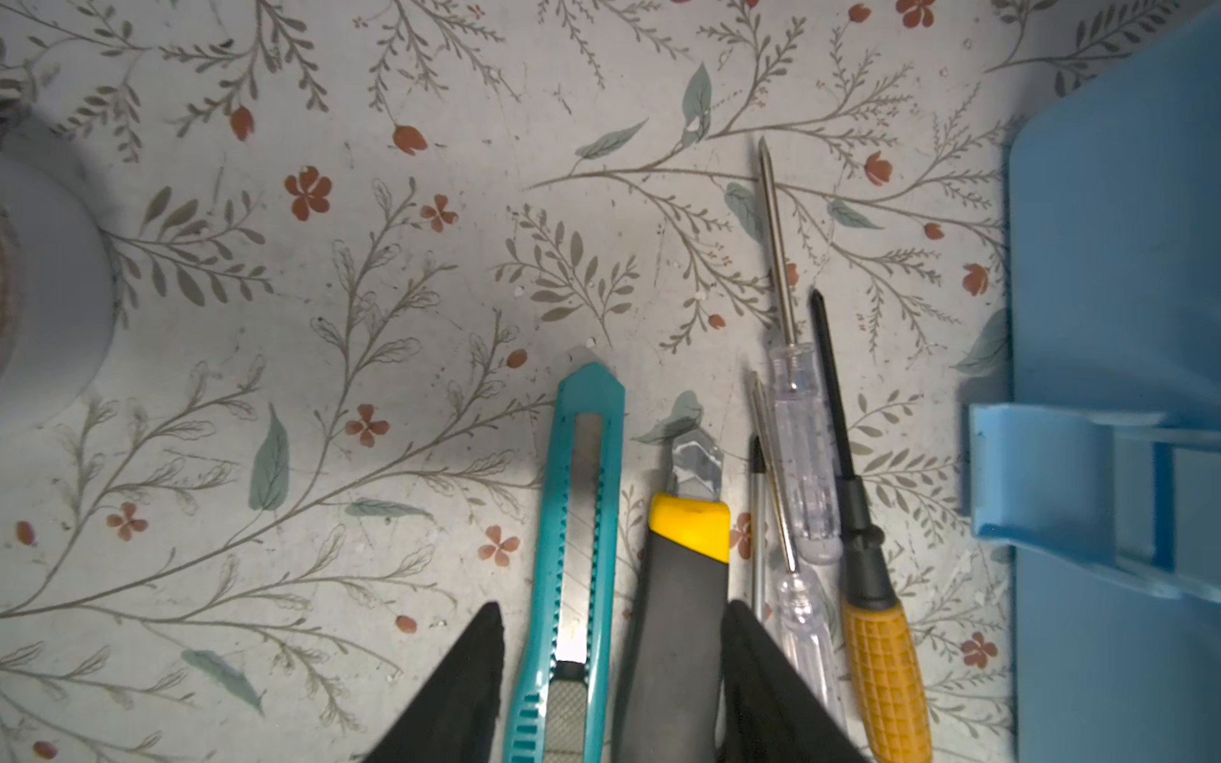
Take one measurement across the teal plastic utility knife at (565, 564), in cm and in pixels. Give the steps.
True size ≈ 2.7 cm
Edge pixels: (536, 561), (614, 569)
Size in pixels = √((614 - 536)² + (569 - 561)²) = 78 px
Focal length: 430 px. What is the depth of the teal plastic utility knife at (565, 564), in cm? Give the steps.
Distance = focal length × true size / size in pixels = 430 × 2.7 / 78 = 14.9 cm
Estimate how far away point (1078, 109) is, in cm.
14.0
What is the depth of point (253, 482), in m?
0.152
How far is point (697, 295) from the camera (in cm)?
16.1
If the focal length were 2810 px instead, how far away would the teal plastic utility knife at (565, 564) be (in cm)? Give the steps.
Distance = focal length × true size / size in pixels = 2810 × 2.7 / 78 = 97.3 cm
